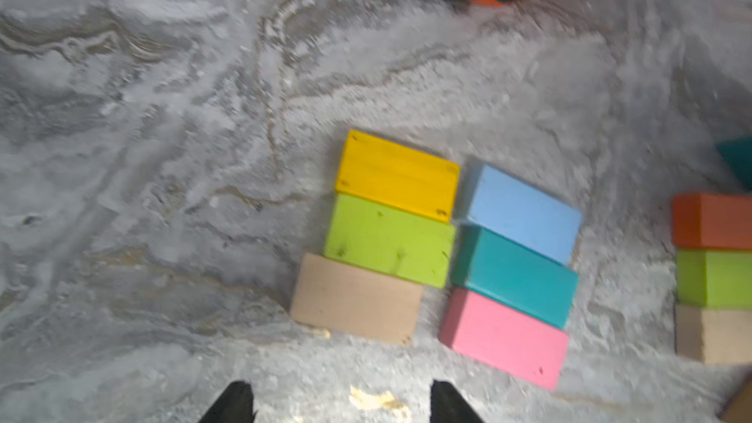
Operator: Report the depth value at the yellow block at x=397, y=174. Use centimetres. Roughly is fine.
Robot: Close to 16 cm.
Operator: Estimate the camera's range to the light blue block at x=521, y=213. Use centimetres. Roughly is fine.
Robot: Its depth is about 17 cm.
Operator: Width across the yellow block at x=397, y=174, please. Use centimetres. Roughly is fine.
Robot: Somewhere near 3 cm.
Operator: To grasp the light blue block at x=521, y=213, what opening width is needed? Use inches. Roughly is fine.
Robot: I'd estimate 1 in.
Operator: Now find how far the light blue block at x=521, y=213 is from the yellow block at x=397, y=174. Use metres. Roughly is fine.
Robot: 0.07 m or so.
